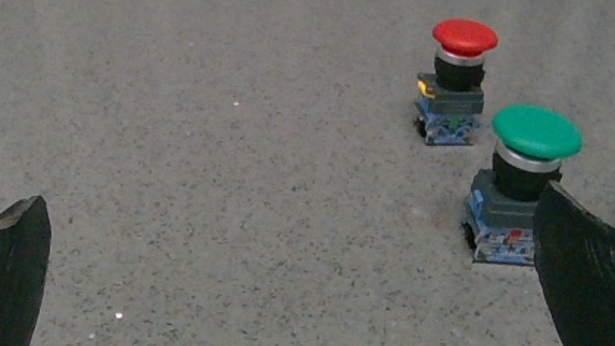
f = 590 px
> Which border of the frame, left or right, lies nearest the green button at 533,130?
right
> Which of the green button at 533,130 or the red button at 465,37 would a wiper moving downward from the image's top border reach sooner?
the red button
